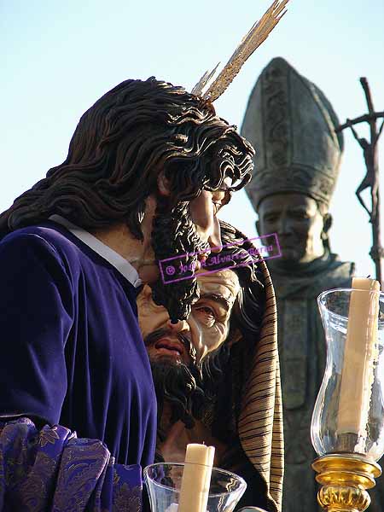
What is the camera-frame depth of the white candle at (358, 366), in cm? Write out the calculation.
Edges: (368, 278), (351, 433)
Physical size across the view ≈ 28.0 cm
Size in the image = √((368 − 351)² + (433 − 278)²) = 156 px
Focal length ≈ 2480 px
Depth = focal length × physical size ÷ size in the image = 2480 × 28.0 ÷ 156 = 445.1 cm
